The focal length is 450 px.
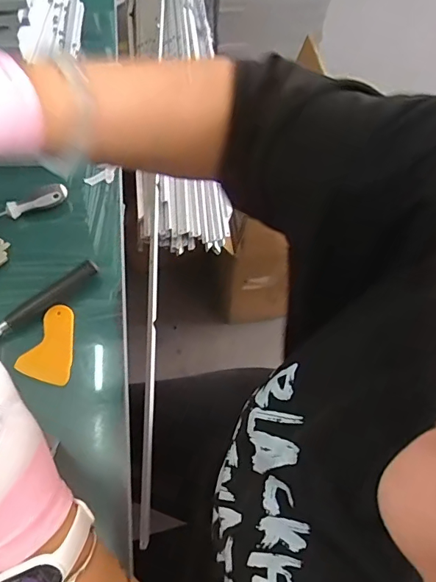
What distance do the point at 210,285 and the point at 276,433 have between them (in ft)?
4.30

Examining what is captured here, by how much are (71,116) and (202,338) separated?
1.05 metres

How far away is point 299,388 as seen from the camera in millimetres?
316

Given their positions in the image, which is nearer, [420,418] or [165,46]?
[420,418]

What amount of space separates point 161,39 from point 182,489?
93.1 cm

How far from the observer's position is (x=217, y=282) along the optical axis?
1618mm

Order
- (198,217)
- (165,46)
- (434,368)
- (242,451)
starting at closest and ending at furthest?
(434,368) < (242,451) < (198,217) < (165,46)

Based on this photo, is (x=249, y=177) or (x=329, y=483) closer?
(x=329, y=483)

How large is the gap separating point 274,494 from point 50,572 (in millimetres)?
158

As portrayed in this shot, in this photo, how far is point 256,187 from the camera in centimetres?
36.6

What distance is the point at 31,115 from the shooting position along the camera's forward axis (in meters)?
0.28

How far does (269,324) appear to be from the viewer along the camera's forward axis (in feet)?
4.52

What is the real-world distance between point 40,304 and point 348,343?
40.8cm

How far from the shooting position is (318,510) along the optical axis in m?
0.29

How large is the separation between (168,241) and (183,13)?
0.59 m

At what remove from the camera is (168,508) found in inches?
27.06

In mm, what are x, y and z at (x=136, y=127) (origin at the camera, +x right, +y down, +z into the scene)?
(-60, -116, 336)

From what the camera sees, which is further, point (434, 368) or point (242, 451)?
point (242, 451)

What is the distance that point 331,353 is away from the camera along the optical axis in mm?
310

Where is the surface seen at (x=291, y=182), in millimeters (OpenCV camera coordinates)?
(51, -75, 340)

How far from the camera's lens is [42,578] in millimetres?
245

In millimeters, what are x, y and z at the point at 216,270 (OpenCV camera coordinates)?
(-10, -63, 1599)

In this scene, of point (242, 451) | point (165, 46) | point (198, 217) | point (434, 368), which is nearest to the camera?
point (434, 368)
